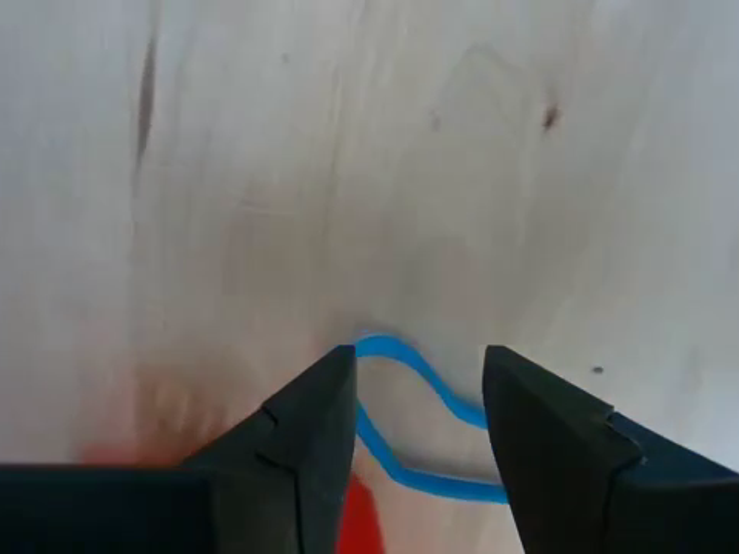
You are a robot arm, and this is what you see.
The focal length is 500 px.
Work out how far the surface at 590,303 is from the surface at 695,383. About 1.5 inches.
Find which of the surface at 456,265 and the surface at 408,510 lies farther from the camera. The surface at 408,510.
how much further back is the surface at 43,393 compared to the surface at 211,171 About 0.8 inches.
